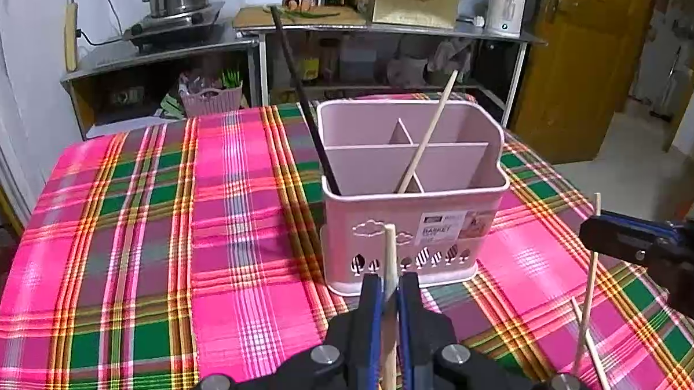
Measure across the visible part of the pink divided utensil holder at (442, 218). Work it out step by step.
True size: about 13.5 cm
Edges: (323, 198), (502, 192)
Apparent size = sqrt((502 - 323)^2 + (198 - 192)^2) = 179 px
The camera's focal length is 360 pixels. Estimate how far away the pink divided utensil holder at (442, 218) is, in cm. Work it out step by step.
Depth = focal length * true size / apparent size = 360 * 13.5 / 179 = 27.2 cm
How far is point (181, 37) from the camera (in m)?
0.923
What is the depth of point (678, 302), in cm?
10.3
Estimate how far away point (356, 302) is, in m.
0.298
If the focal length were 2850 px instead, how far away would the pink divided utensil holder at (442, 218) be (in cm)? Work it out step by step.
Depth = focal length * true size / apparent size = 2850 * 13.5 / 179 = 214.9 cm
